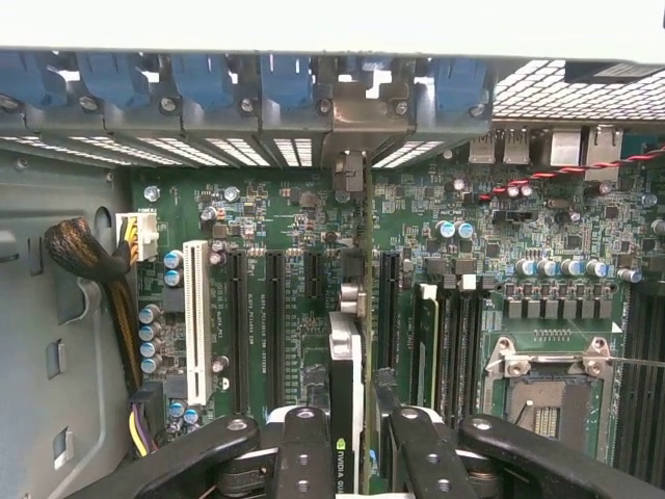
Q1. Estimate, in the real 3D scene, the distance from the motherboard located at (291, 311) to the gpu located at (345, 363). In centimeters, please.
A1. 8.5

Q2. depth of point (74, 393)
In centimeters, please.
A2. 17.6

Q3. I'd like the distance from the camera to the motherboard located at (291, 311). In centimeters, please.
A3. 22.5

Q4. Can you tell how far the gpu located at (345, 363) is from the camera (centimeters)?
A4. 14.5

Q5. Determine whether point (426, 341) is located at a distance greater than 30 cm from the camera.
A5. No

